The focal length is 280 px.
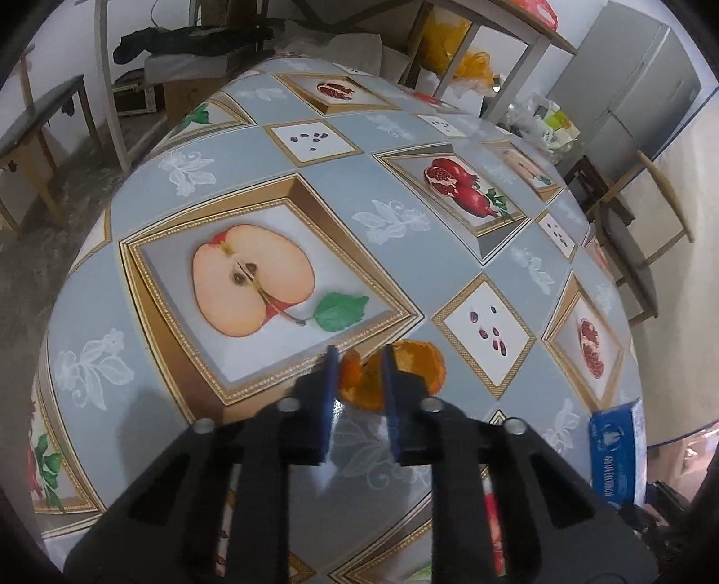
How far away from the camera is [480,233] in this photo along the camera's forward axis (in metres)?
0.217

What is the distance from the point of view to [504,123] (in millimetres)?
1073

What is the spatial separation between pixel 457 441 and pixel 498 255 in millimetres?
185

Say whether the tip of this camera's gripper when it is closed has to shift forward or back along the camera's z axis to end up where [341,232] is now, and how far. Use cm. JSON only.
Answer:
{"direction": "forward", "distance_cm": 4.2}

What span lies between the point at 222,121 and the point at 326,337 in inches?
8.51

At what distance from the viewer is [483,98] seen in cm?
113.6

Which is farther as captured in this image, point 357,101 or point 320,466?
point 357,101

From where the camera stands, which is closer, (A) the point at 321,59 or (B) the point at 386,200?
(B) the point at 386,200

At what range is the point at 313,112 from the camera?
0.243 m

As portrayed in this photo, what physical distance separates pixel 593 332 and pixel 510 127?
1.288m

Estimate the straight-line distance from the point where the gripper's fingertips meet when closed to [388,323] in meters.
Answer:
0.029

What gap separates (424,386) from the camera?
8.9 centimetres

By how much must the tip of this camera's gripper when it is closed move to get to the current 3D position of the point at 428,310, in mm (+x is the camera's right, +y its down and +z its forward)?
(41, -20, 32)

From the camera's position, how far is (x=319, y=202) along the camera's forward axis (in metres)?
0.179

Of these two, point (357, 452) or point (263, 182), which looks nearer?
point (357, 452)

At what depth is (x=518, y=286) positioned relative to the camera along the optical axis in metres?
0.199

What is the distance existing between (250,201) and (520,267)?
220mm

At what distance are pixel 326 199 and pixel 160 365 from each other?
145mm

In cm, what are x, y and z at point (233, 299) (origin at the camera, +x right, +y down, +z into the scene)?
(-6.5, 0.7, 13.0)

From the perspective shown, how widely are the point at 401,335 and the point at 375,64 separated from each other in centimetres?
111.2

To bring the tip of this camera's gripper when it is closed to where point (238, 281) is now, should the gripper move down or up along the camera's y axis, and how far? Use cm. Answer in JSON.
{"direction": "up", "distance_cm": 3.7}

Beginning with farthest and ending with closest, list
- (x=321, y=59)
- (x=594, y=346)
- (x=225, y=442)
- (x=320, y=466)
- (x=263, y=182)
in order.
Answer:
(x=321, y=59), (x=594, y=346), (x=263, y=182), (x=320, y=466), (x=225, y=442)

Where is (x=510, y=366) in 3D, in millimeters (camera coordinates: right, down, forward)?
(100, 54, 160)

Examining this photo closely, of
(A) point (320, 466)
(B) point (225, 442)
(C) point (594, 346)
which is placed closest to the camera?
(B) point (225, 442)

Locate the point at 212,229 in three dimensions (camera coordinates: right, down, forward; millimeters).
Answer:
(-88, -33, 144)

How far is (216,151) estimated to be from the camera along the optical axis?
0.575ft

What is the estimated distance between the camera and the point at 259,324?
12.9cm
